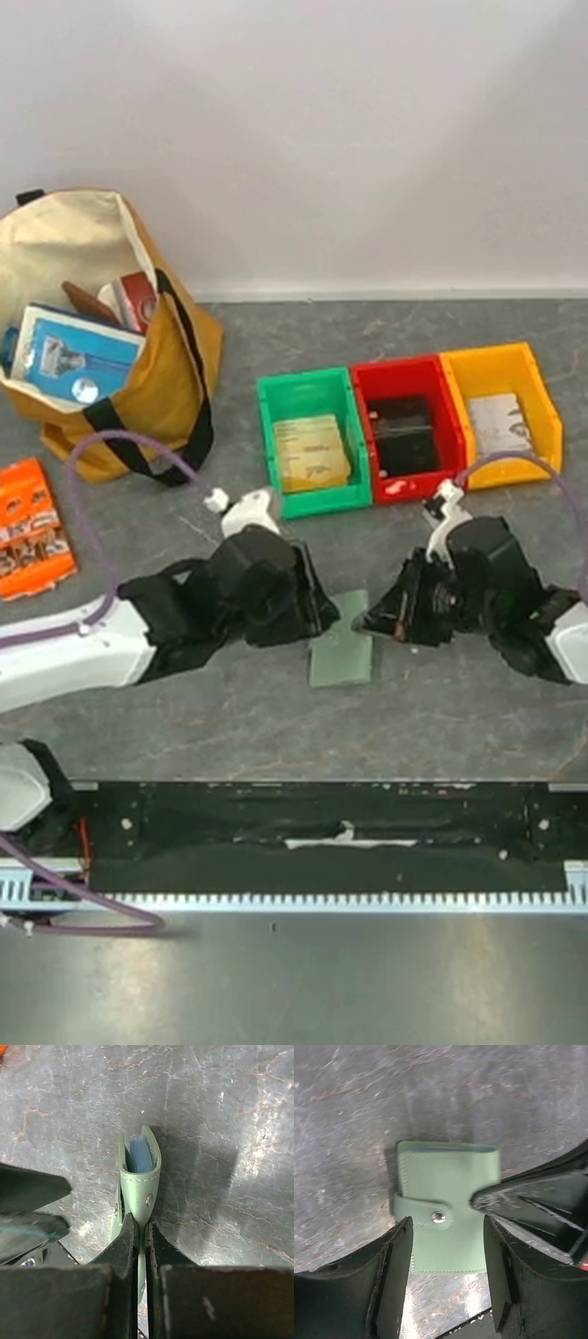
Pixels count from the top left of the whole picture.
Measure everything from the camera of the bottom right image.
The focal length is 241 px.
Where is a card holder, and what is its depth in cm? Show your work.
Pixel: (447, 1198)
Edges: (440, 1274), (450, 1143)
Span in pixels = √((450 − 440)² + (1274 − 1143)²) = 131 px
Real span ≈ 10.7 cm
Depth = focal length × real span ÷ span in pixels = 241 × 10.7 ÷ 131 = 19.7 cm
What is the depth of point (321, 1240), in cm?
17.8
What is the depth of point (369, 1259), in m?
0.083
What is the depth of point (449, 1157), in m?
0.170
